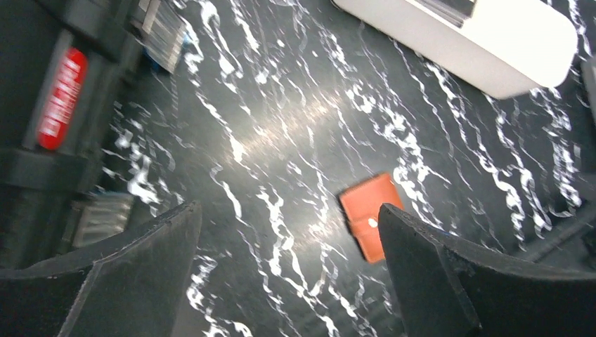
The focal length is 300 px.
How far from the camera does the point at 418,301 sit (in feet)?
0.339

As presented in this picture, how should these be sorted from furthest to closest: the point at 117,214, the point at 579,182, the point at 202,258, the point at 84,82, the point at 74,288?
1. the point at 579,182
2. the point at 202,258
3. the point at 117,214
4. the point at 84,82
5. the point at 74,288

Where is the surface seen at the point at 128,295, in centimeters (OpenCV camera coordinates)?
(-4.6, 3.5, 8.5)

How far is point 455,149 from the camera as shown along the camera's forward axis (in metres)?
0.457

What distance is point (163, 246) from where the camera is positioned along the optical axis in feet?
0.351

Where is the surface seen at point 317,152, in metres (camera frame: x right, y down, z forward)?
(0.034, -0.026, 0.415)

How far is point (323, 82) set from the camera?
1.377ft

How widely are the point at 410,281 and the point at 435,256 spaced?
0.96 inches

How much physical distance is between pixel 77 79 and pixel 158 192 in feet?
0.550

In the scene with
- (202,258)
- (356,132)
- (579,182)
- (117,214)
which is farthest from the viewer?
(579,182)

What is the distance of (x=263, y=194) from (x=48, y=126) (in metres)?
0.236

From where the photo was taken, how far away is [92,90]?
257 millimetres

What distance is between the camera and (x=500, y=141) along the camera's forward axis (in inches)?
18.62

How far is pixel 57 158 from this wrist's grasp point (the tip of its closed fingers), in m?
0.194

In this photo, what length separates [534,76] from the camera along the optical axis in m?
0.392

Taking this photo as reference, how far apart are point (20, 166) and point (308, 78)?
322mm

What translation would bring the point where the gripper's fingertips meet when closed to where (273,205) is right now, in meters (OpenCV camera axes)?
(-0.023, 0.027, 0.253)

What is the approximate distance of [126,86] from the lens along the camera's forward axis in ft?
1.210

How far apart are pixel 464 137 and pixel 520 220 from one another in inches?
6.44

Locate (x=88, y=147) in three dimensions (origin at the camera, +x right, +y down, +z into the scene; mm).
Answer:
(-177, -21, 262)

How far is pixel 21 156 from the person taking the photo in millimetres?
204

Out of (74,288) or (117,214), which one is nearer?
(74,288)

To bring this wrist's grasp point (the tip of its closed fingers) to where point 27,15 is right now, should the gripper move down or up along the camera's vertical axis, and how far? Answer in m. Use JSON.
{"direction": "up", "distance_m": 0.114}

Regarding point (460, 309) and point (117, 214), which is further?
point (117, 214)

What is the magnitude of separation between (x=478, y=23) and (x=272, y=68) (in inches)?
13.11

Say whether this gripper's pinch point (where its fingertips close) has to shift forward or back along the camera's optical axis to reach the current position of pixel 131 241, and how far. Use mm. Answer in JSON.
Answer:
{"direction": "back", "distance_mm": 58}
